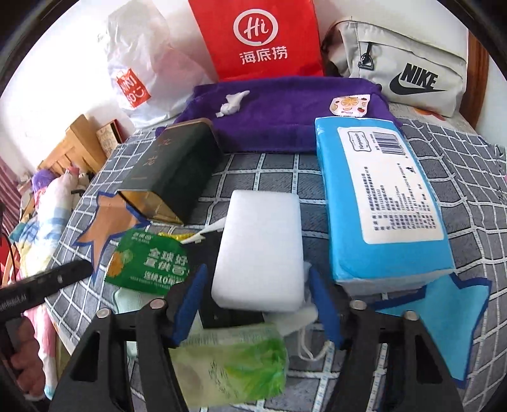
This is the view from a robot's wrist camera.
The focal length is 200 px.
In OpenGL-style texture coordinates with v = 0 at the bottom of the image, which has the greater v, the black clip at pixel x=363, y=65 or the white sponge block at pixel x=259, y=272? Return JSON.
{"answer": "the black clip"}
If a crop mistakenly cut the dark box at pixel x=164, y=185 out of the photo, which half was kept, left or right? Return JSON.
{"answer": "right"}
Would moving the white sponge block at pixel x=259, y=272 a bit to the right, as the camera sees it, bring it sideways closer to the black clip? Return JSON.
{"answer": "yes"}
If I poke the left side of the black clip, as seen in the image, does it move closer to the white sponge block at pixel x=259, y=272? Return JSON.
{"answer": "no"}
